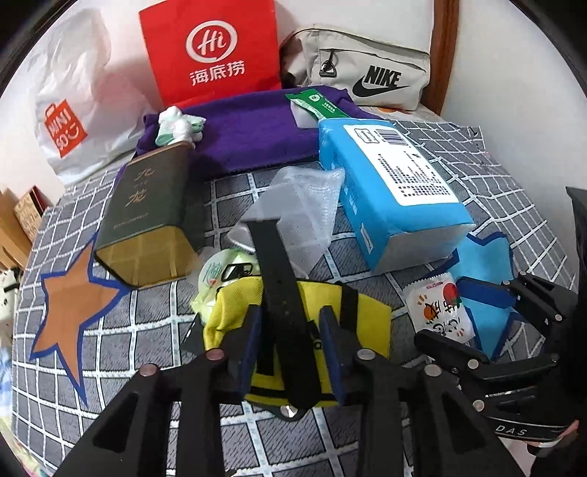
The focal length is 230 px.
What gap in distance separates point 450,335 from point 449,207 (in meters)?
0.098

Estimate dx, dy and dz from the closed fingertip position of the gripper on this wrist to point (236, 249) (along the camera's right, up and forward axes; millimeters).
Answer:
(-37, 39, 25)

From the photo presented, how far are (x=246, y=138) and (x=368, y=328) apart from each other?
28.2 cm

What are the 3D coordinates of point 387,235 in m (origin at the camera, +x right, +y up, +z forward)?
(0.058, 0.012, 0.126)

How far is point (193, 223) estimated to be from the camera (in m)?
0.161

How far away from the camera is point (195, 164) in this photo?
0.635ft

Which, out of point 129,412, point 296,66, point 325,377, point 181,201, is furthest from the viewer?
point 296,66

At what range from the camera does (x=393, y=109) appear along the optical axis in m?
0.379

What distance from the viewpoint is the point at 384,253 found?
140 millimetres

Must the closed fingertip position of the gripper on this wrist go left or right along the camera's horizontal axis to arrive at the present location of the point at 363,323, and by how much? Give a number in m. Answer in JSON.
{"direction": "right", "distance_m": 0.043}

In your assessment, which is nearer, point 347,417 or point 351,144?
point 347,417

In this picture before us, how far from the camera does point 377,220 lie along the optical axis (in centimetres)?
13.5

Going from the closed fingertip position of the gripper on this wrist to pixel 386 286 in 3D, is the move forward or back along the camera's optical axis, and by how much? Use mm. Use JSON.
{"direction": "forward", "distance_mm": 32}

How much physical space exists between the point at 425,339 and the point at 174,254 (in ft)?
0.588

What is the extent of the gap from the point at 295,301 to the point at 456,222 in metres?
0.126

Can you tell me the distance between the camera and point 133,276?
0.150 m

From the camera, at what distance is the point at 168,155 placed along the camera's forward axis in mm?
169

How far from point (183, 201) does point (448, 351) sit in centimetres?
19.9

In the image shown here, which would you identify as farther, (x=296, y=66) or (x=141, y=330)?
(x=296, y=66)

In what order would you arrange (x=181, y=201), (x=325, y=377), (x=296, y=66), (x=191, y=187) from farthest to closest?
(x=296, y=66)
(x=191, y=187)
(x=181, y=201)
(x=325, y=377)

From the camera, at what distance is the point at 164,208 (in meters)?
0.129

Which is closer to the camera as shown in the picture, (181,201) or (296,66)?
(181,201)

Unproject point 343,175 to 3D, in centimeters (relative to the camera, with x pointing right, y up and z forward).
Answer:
(4.3, 6.3, 16.8)

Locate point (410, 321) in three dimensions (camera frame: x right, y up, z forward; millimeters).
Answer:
(88, -48, 144)

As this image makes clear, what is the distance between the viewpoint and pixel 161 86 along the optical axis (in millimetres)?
268

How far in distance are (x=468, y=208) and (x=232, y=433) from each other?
0.317 m

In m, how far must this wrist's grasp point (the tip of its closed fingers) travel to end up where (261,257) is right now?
0.038
